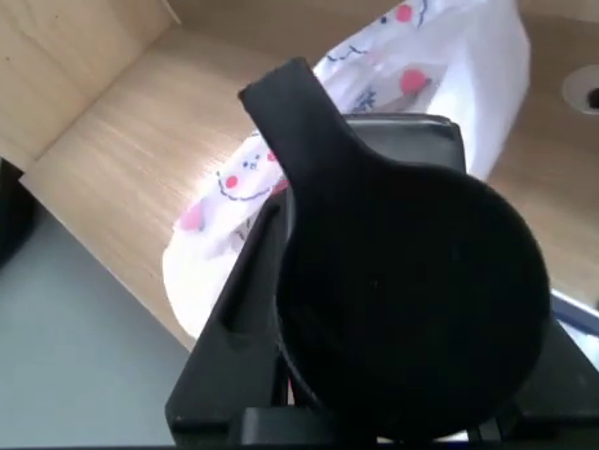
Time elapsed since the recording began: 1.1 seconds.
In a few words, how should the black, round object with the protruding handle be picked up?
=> Grasp it by the handle.
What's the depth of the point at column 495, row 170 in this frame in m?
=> 0.360 m
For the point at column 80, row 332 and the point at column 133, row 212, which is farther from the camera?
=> the point at column 80, row 332
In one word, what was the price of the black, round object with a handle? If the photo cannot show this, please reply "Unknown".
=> Unknown
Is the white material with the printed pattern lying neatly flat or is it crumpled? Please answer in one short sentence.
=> The white patterned material is crumpled.
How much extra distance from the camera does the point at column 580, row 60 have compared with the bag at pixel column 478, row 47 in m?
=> 0.087 m
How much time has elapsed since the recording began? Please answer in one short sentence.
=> The elapsed time is 1.1 seconds.
